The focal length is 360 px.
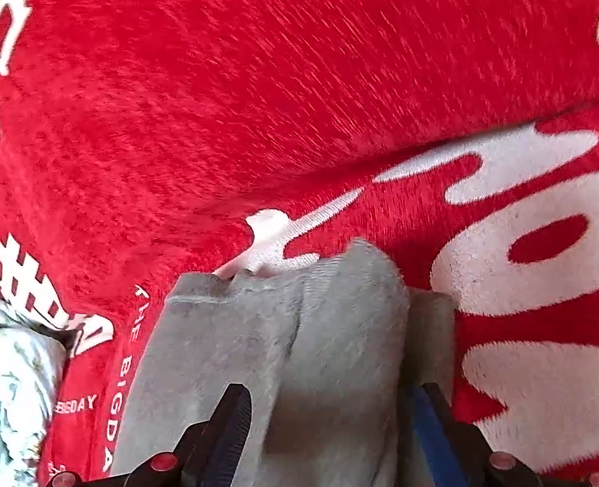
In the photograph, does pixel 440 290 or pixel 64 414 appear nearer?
pixel 440 290

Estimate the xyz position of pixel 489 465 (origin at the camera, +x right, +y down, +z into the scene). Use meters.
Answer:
(0.043, 0.050, 0.062)

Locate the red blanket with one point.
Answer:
(253, 79)

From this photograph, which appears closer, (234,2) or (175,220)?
(234,2)

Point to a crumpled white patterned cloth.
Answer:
(14,388)

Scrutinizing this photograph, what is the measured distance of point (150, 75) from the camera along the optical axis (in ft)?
0.602

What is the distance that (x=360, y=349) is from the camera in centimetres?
13.5

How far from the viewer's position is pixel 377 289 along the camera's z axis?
0.147 meters

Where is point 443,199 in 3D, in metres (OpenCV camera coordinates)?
(0.083, -0.028, 0.198)

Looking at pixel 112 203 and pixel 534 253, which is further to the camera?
pixel 112 203

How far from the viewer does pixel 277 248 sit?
284 mm

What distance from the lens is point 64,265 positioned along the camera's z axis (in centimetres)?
37.9

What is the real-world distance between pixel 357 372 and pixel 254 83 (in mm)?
146

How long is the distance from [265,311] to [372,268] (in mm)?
72

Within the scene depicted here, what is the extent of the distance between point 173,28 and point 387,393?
0.208 metres

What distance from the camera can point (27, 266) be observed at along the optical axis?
0.503m

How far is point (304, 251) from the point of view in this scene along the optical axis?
0.842ft

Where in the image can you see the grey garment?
[329, 347]

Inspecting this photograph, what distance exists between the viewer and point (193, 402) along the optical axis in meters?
0.179

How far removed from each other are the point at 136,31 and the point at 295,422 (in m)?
0.225
